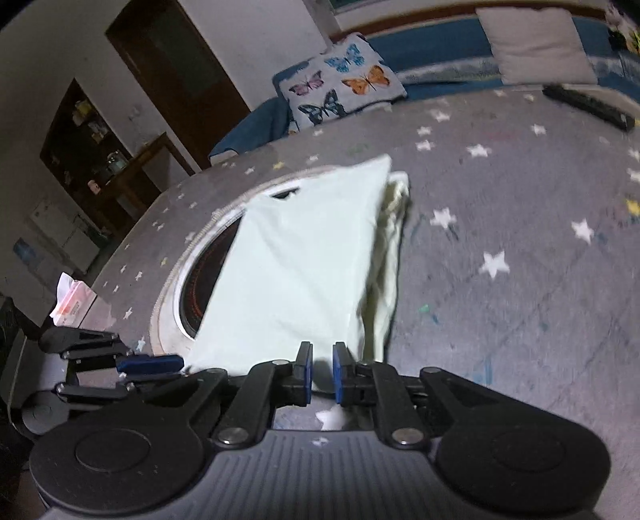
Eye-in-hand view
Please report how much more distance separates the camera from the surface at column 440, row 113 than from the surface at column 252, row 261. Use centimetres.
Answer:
11
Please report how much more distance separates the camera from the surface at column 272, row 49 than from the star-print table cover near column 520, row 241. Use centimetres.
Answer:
137
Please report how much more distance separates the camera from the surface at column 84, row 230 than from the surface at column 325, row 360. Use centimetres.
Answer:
334
